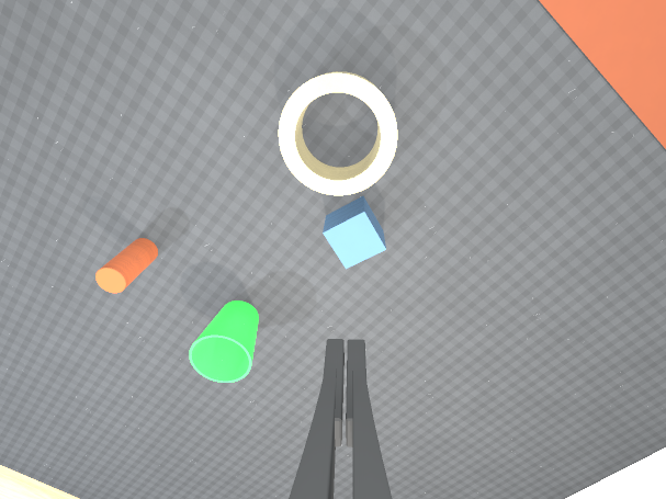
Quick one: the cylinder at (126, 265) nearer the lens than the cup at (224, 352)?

yes

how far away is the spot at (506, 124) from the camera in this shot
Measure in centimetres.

It's about 36 cm away.

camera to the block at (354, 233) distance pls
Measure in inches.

Roughly 15 in.

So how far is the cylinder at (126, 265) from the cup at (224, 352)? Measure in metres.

Somewhere around 0.15 m.

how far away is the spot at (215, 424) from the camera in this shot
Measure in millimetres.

I'd estimate 582 mm.

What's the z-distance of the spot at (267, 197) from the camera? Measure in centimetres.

About 41 cm from the camera.

